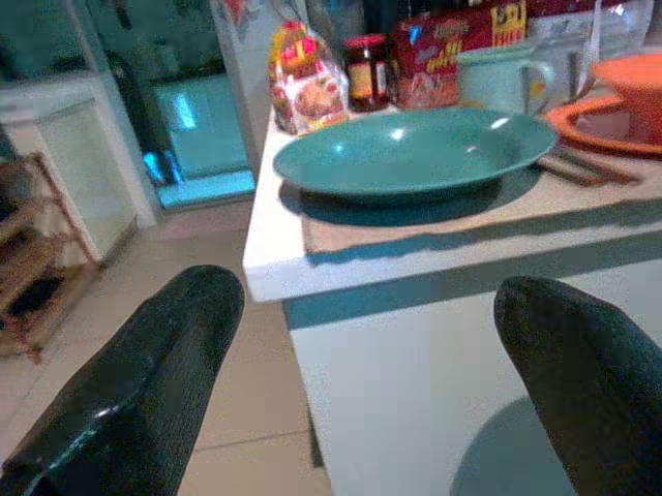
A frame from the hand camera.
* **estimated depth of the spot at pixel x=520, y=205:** 29.6 cm
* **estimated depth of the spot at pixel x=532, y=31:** 56.8 cm
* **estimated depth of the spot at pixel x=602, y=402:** 6.5 cm
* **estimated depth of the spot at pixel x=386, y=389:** 38.0 cm
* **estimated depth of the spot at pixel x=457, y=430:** 42.3 cm
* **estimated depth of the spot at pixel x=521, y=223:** 28.3 cm
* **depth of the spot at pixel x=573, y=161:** 34.7 cm
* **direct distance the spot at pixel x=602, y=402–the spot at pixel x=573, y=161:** 33.7 cm
